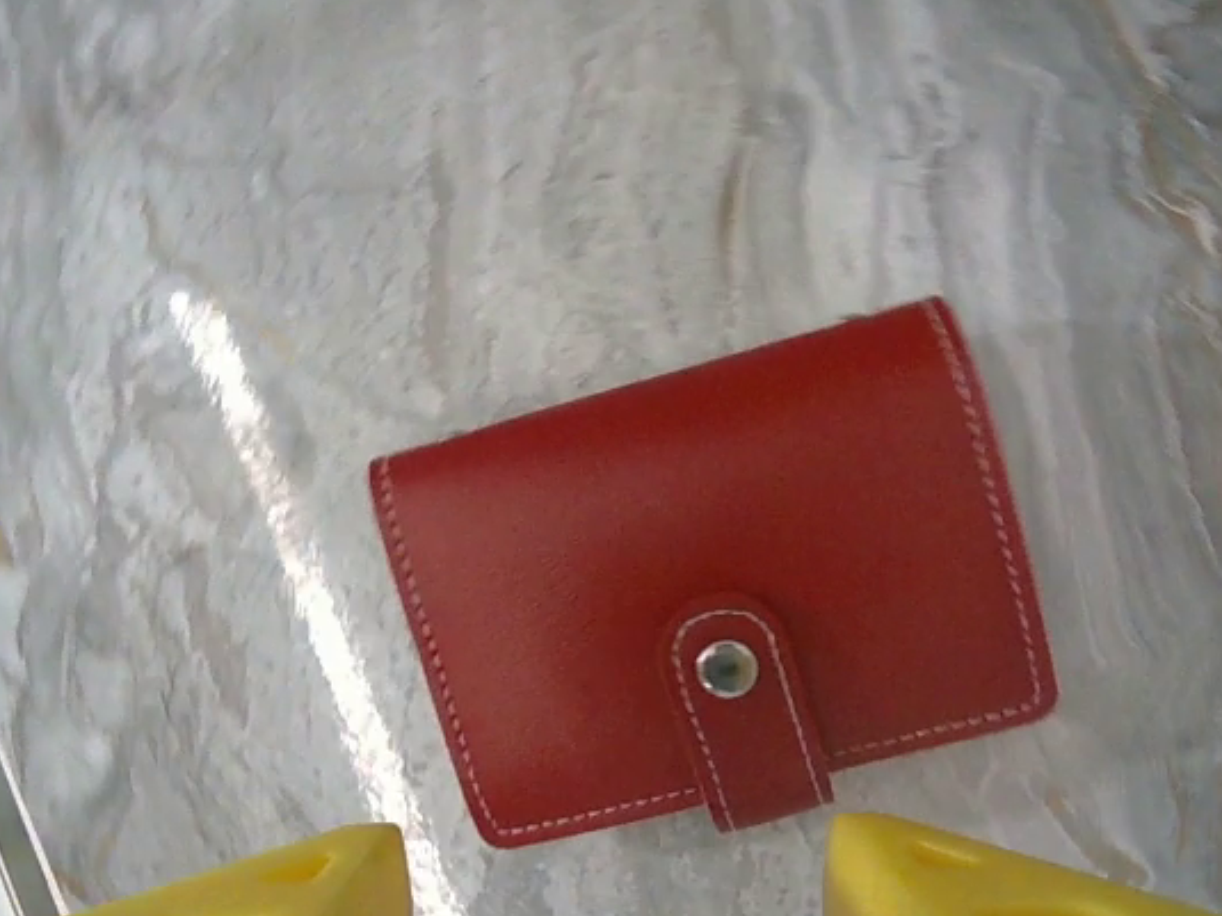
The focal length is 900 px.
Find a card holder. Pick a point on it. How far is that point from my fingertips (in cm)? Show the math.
Where the fingertips would meet: at (618, 859), depth ≈ 9.3 cm
Card holder: at (709, 572), depth ≈ 15.1 cm
Forward = object depth − fingertip depth = 15.1 − 9.3 = 5.8 cm
Right of the fingertips ≈ 1.6 cm
Down from the fingertips ≈ -2.7 cm
Straight-line distance = √(forward² + right² + down²) = √(5.8² + 1.6² + (-2.7)²) = 6.6 cm
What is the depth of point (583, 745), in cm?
15.6
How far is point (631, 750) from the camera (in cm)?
15.5
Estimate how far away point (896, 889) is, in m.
0.07
